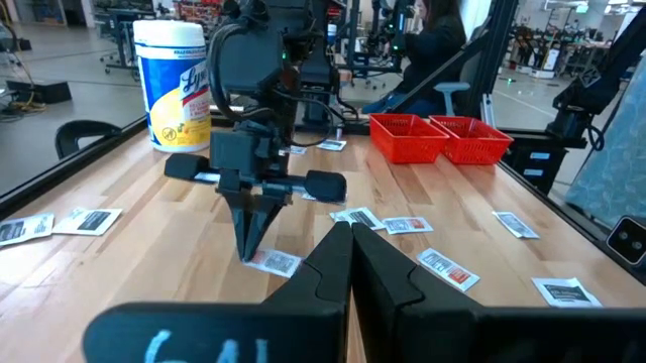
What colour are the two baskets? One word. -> Red
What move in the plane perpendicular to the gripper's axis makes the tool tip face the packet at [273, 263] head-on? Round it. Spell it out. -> Left by seven centimetres and down by fourteen centimetres
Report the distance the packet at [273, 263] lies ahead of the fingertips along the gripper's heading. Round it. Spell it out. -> Twenty centimetres
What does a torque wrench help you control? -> It helps you control how tightly a bolt or nut is turned.
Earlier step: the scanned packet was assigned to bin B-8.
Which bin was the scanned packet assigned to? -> Bin B-8
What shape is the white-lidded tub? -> The tub is a cylinder.
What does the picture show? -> A robot gripper reaches down to a small flat packet on a wooden table, with more packets scattered around, a tub on the left and two baskets at the back.
